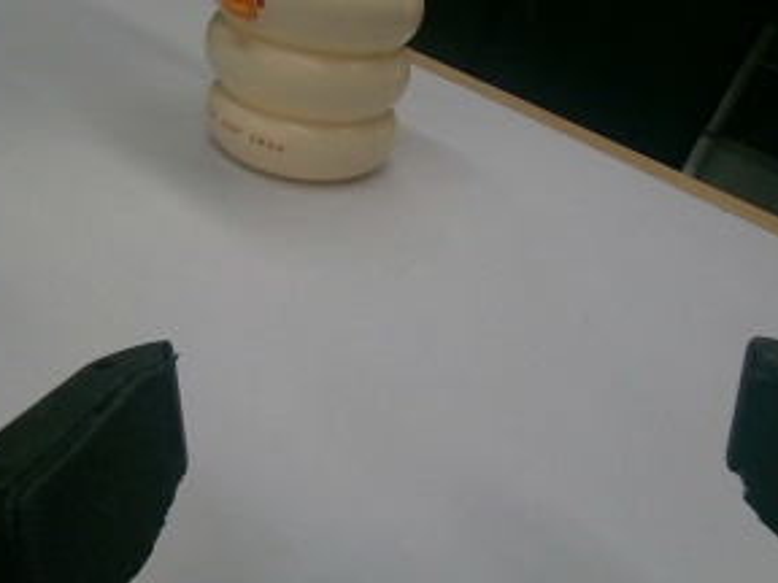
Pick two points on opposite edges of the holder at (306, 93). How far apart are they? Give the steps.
True size ≈ 9.7 cm
Edges: (212, 90), (403, 90)
Apparent size = 403 − 212 = 191 px
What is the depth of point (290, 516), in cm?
16.2
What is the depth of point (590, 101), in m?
1.713
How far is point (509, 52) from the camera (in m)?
1.762
